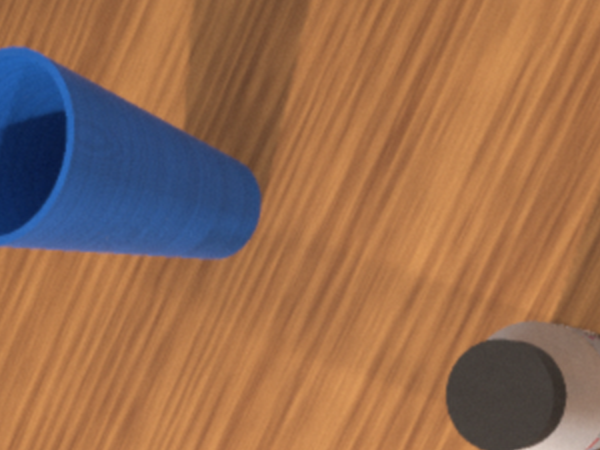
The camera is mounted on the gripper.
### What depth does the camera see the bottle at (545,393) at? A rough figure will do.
201 millimeters

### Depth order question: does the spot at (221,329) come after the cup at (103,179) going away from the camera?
yes

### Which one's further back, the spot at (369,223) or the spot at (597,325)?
the spot at (369,223)

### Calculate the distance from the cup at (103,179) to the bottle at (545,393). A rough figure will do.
168 millimeters

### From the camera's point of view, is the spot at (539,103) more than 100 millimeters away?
yes

